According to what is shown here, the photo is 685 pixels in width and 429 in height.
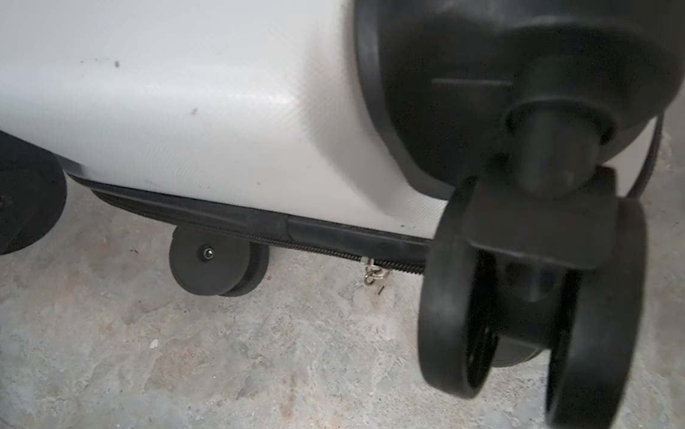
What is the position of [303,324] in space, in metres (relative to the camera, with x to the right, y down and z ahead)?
(-0.027, 0.079, 0.315)

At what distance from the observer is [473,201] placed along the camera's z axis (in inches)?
3.60

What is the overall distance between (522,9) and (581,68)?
0.018 meters

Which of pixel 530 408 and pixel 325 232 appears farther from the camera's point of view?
pixel 530 408

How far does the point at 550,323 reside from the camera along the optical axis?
0.097 meters

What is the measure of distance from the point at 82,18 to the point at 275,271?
23.2cm

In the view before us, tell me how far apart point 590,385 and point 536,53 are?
0.222 feet

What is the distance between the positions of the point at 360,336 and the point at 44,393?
12.38 inches

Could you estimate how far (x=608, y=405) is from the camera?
0.077 metres

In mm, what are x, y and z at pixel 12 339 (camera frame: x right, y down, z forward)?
(-319, 116, 447)

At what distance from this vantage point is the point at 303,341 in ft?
1.020

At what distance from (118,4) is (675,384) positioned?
301 mm

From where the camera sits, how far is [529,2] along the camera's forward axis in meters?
0.078

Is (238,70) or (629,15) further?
(238,70)

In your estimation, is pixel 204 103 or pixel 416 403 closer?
pixel 204 103

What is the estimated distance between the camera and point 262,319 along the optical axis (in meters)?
0.331

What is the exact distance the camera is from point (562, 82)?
0.272 ft

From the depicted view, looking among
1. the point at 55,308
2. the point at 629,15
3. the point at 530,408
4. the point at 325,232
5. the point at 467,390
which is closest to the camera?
the point at 629,15

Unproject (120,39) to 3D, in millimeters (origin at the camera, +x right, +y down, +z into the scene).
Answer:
(-57, -43, 118)

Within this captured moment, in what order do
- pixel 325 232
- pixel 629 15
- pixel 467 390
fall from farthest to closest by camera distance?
pixel 325 232 > pixel 467 390 > pixel 629 15

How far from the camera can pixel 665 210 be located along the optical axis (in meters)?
0.226

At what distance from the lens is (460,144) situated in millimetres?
110

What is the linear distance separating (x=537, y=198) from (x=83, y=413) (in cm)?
43.3
